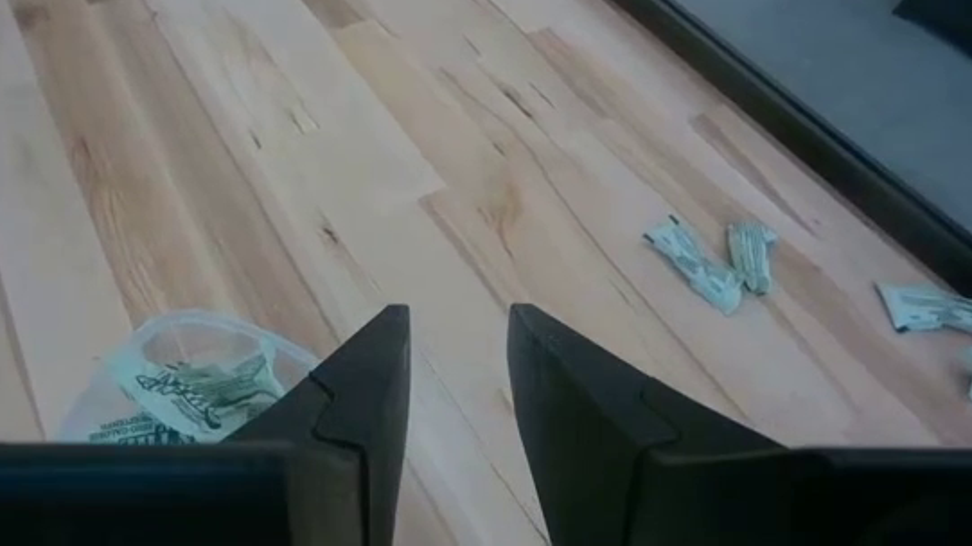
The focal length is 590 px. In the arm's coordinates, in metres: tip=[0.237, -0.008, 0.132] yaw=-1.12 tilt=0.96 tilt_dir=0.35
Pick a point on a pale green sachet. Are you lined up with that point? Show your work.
Pale green sachet: at (715, 282)
Going straight down, the gripper lands at: (380, 484)
Offset right in the picture ≈ 0.178 m
Offset up in the picture ≈ 0.103 m
Picture right, in the arm's axes = (cos(yaw), sin(yaw)) = (cos(-1.12), sin(-1.12)) = (0.436, -0.900)
Picture up, in the arm's axes = (-sin(yaw), cos(yaw)) = (0.900, 0.436)
Move = offset right × picture right + offset up × picture up = 0.178 × (0.436, -0.900) + 0.103 × (0.900, 0.436) = (0.170, -0.115) m
Goal = tip + move = (0.237, -0.008) + (0.170, -0.115) = (0.407, -0.123) m
Distance to move = √(0.170² + (-0.115)²) = 0.205 m
Lined up (within 0.02 m)? 0.205 ≥ 0.02, so no
